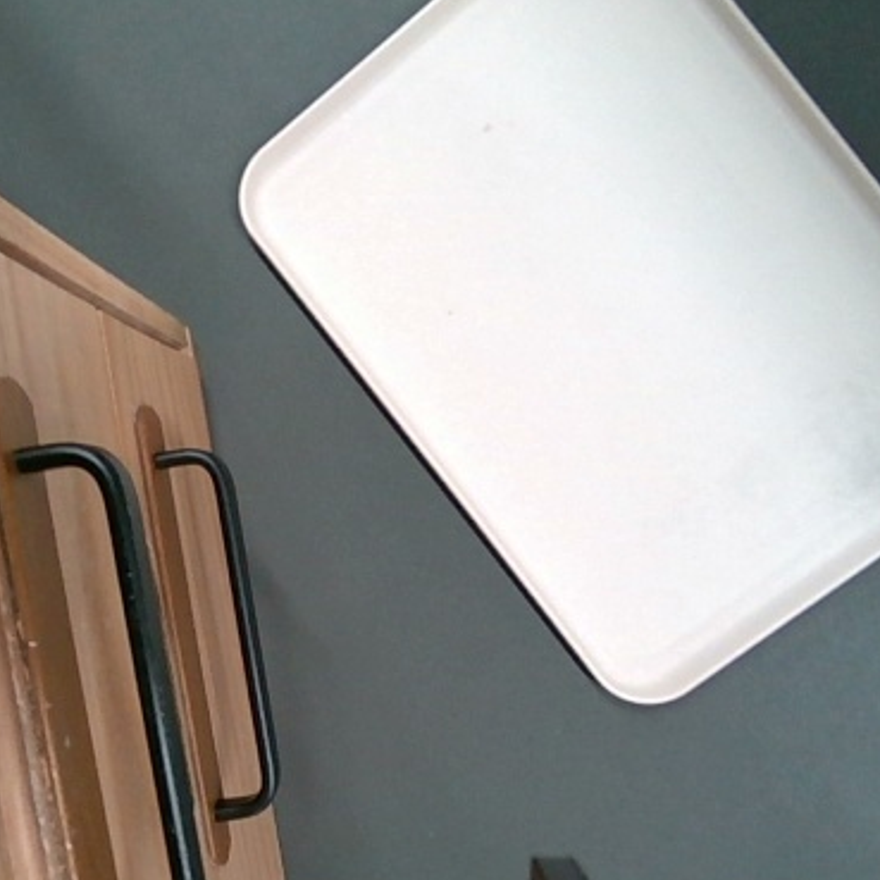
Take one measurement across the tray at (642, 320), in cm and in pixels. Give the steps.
Physical size ≈ 26.9 cm
Opposite edges: (428, 462), (841, 139)
Apparent size = sqrt((841 - 428)^2 + (462 - 139)^2) = 524 px
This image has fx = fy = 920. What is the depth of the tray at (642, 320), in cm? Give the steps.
Depth = focal length * physical size / apparent size = 920 * 26.9 / 524 = 47.2 cm
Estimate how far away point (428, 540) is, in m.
0.521
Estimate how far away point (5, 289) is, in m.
0.285
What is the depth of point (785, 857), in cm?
51.2
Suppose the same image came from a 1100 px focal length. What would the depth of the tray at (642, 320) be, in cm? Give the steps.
Depth = focal length * physical size / apparent size = 1100 * 26.9 / 524 = 56.5 cm
